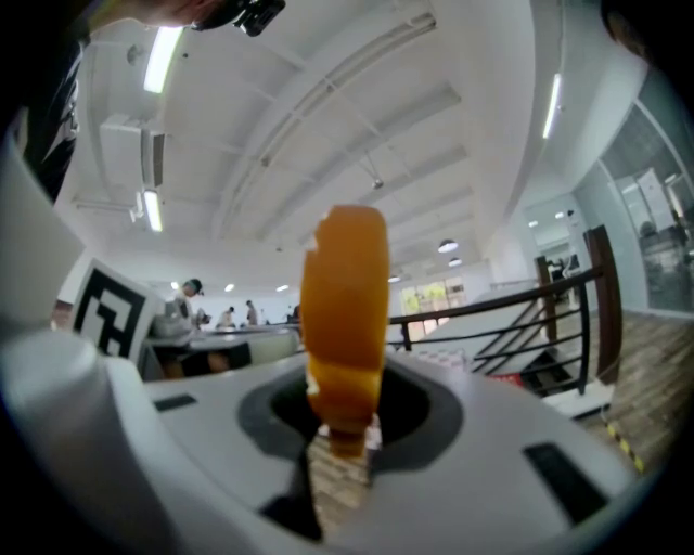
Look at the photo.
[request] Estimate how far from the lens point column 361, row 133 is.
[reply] 6.7 ft.
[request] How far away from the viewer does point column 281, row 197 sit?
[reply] 10.3 ft.
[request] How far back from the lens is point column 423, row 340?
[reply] 3.8 ft.
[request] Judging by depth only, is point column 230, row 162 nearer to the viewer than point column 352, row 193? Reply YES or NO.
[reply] YES.
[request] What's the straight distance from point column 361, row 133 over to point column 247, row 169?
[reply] 6.0 ft.
